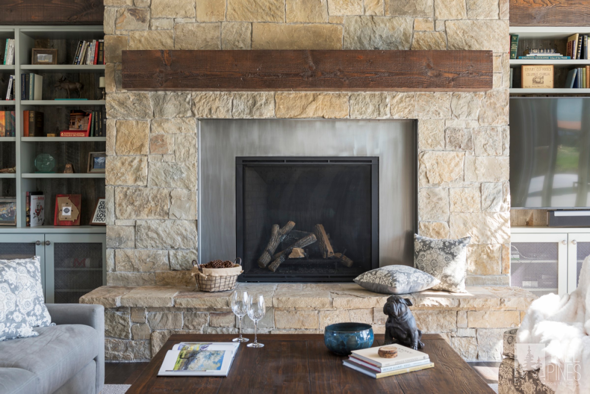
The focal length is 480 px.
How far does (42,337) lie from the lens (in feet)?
7.14

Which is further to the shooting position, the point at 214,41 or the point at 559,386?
the point at 214,41

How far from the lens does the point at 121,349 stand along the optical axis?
10.1ft

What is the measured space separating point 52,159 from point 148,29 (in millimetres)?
1316

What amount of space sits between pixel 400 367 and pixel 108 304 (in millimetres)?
2024

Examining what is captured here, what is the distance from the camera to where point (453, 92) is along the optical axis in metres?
3.29

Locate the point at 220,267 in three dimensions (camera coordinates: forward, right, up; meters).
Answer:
(3.08, -0.48, -0.46)

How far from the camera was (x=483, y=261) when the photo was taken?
10.8ft

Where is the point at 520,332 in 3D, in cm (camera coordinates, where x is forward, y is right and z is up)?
(211, 99, -60)

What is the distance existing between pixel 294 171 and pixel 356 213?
541 millimetres

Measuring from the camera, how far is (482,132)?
10.8ft

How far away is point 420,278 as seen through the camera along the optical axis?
3.01 metres

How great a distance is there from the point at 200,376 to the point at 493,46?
2876mm

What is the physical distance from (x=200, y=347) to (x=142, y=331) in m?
1.38

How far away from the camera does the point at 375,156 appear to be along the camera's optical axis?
3408 millimetres

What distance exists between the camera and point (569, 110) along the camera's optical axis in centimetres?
355

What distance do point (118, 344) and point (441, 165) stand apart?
245cm

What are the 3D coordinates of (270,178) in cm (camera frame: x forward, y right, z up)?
(345, -18, 14)

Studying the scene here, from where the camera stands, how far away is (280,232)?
347 cm

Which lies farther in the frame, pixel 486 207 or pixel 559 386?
pixel 486 207
